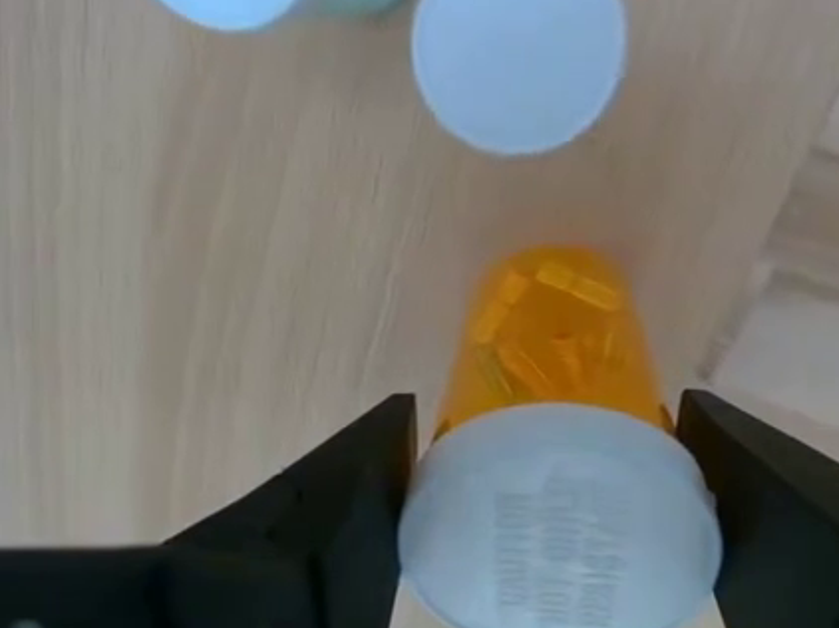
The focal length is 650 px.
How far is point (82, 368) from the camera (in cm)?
18.2
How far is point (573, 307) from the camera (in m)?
0.12
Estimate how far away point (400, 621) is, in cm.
21.0
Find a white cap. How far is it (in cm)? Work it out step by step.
Location: (559, 535)
Edges: (400, 531), (718, 531)
Apparent span = 718 - 400 = 318 px
Real span ≈ 4.0 cm
Distance from the camera = focal length × real span / apparent span = 650 × 4.0 / 318 = 8.2 cm
